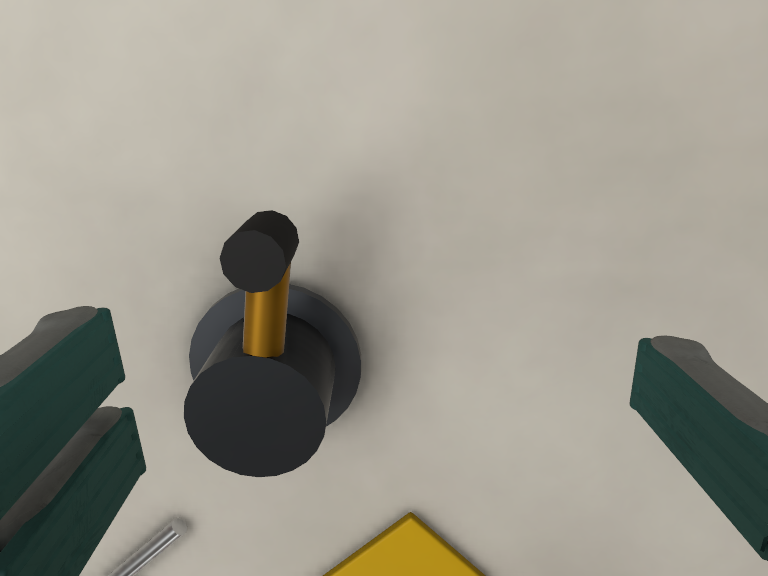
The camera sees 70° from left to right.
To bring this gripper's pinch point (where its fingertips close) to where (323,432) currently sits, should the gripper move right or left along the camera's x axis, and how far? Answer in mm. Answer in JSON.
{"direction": "left", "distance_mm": 30}

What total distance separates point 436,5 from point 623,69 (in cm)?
9.8

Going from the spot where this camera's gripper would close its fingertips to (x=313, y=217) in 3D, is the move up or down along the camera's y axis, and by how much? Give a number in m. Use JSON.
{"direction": "up", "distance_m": 0.061}

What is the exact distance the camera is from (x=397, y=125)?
0.28m

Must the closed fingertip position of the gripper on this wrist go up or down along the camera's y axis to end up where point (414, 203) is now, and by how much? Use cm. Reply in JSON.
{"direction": "up", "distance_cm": 6.8}

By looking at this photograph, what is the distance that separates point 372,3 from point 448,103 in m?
0.06

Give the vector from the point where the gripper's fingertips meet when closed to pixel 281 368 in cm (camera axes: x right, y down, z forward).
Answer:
(-4.8, 1.6, 12.8)

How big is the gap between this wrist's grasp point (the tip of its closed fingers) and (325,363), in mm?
166

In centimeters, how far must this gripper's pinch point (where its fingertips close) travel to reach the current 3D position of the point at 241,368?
14.5

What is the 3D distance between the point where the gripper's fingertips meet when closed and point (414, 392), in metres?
0.21

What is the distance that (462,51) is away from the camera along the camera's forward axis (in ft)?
0.89

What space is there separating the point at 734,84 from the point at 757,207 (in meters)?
0.07

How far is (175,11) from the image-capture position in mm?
264

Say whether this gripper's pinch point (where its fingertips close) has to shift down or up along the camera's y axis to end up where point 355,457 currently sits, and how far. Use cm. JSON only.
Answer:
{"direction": "down", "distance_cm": 8.8}

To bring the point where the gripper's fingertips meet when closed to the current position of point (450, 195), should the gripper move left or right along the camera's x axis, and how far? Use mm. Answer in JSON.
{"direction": "right", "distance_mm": 36}

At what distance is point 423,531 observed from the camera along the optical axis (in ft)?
1.20

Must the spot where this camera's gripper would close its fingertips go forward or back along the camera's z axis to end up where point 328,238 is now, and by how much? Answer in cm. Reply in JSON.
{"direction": "forward", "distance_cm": 17.3}

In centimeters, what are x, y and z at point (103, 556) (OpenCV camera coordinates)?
(-19.8, 18.9, 38.6)

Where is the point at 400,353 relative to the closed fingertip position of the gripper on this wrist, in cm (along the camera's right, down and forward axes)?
(1.0, 1.7, 19.8)

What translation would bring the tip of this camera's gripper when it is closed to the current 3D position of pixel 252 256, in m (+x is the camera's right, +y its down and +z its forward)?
(-0.051, -0.035, 0.082)
